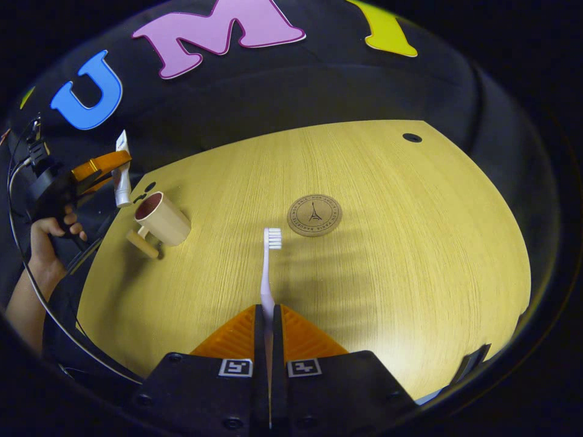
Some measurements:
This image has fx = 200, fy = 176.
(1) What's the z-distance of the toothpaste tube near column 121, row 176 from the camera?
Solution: roughly 8.1 inches
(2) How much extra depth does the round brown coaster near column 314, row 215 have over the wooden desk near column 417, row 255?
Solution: roughly 3.5 inches
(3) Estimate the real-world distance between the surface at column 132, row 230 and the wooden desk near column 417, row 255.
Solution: roughly 18.5 inches
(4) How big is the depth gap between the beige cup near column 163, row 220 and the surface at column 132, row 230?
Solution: roughly 1.8 inches
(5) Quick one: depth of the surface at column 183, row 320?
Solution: roughly 9.5 inches
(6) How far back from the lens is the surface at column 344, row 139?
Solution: roughly 18.4 inches
